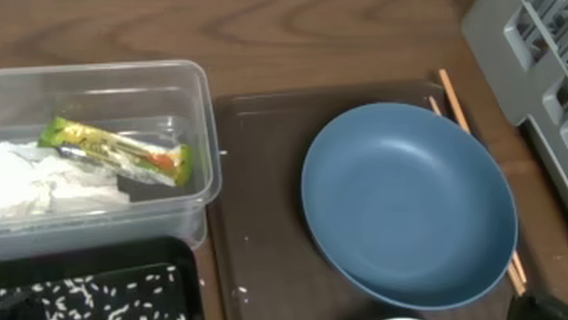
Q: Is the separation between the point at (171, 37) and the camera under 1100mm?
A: yep
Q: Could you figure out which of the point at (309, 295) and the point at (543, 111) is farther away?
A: point at (543, 111)
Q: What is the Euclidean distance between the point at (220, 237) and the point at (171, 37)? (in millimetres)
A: 239
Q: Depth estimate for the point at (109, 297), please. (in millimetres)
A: 452
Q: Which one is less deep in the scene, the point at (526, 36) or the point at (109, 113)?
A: point at (109, 113)
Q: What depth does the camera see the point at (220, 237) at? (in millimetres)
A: 491
